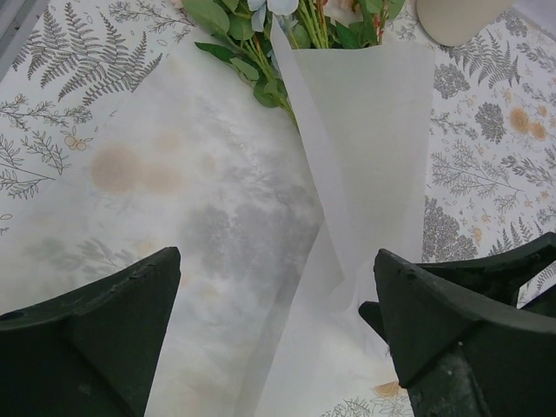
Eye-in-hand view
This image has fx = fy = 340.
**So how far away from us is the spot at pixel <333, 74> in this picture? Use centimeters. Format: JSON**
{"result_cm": 38.2}

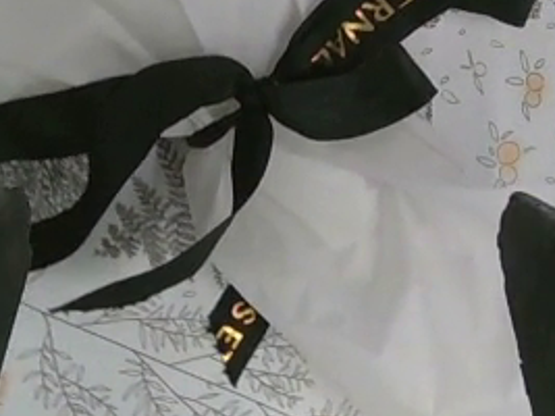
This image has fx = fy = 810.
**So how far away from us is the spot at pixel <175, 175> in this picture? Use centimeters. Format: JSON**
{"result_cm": 31.9}

